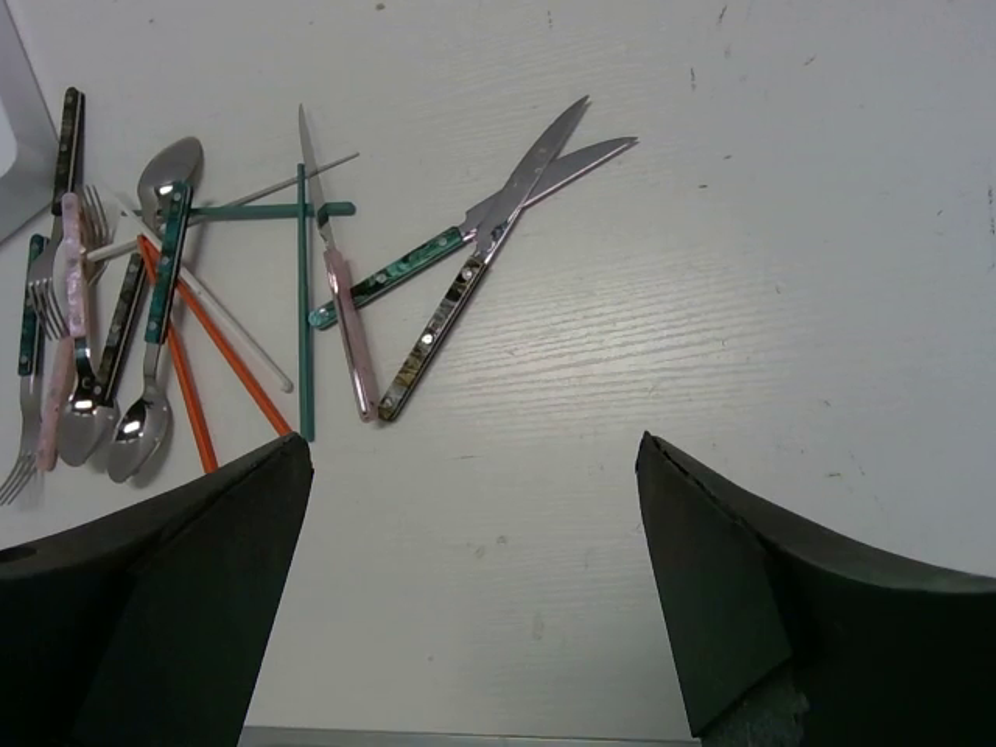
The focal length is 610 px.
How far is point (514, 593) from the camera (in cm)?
34.8
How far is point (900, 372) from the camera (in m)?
0.310
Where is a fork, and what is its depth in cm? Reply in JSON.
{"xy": [28, 358], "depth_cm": 46.0}
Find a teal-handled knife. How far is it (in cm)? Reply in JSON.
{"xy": [576, 164], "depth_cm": 37.3}
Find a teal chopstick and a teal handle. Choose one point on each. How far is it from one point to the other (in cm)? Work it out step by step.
Teal chopstick: pixel (305, 354), depth: about 40.2 cm
Teal handle: pixel (167, 271), depth: about 42.1 cm
Offset across the image: about 11.9 cm
Depth offset = 42.1 - 40.2 = 1.9 cm
Distance = sqrt(offset across the image^2 + depth offset^2) = sqrt(11.9^2 + 1.9^2) = 12.1 cm
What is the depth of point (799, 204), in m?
0.335
